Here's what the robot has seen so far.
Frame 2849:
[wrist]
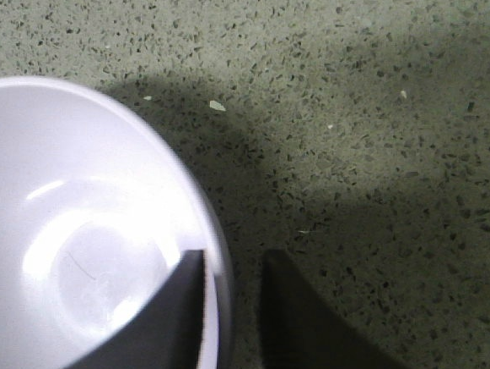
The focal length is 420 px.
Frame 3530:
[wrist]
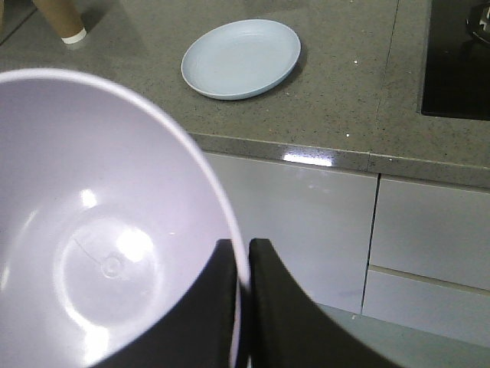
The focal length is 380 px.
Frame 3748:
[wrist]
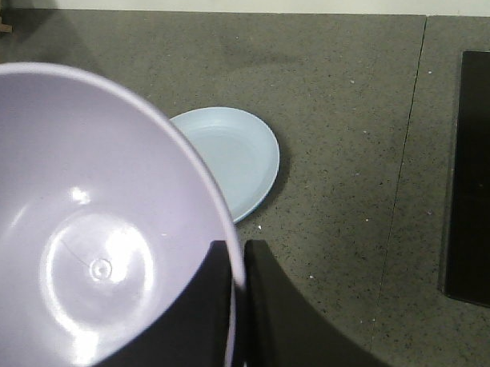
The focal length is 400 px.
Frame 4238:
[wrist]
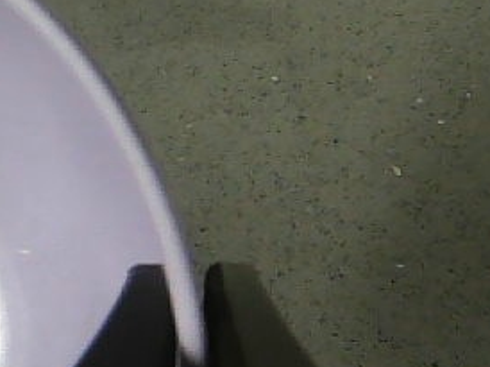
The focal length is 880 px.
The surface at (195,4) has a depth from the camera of 61 cm.
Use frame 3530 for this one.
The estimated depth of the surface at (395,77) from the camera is 63 cm.
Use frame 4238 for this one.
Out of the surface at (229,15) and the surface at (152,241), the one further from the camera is the surface at (229,15).
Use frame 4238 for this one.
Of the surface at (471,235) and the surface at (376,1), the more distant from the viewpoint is the surface at (376,1).
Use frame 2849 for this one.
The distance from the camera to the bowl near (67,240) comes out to 16 cm.
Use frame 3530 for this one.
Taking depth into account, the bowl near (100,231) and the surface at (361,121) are 49 cm apart.
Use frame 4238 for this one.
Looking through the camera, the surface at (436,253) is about 48 cm away.
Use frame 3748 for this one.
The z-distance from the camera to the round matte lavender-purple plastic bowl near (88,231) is 17 cm.
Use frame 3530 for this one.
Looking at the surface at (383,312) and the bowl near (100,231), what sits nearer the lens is the bowl near (100,231).
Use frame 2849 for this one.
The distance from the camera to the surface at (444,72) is 15 cm.
